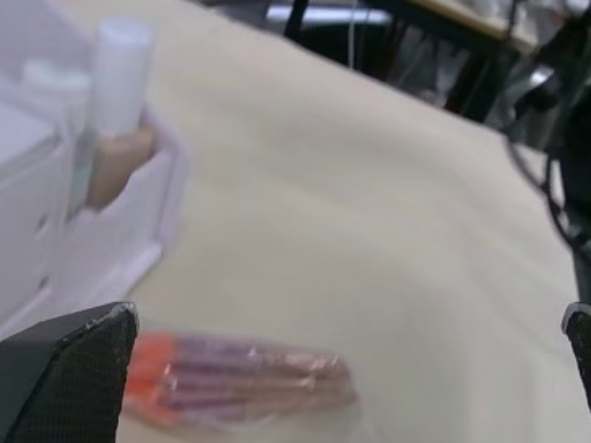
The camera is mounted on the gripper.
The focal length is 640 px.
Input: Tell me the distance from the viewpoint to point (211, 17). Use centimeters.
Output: It's roughly 77.8 cm from the lens.
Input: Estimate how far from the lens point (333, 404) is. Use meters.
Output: Roughly 0.297 m from the viewpoint.
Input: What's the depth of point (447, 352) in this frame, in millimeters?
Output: Estimated at 361 mm.
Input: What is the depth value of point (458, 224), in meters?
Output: Somewhere near 0.502 m.
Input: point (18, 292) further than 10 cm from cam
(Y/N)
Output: Y
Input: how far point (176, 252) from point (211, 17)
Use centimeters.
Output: It comes to 48.8 cm.
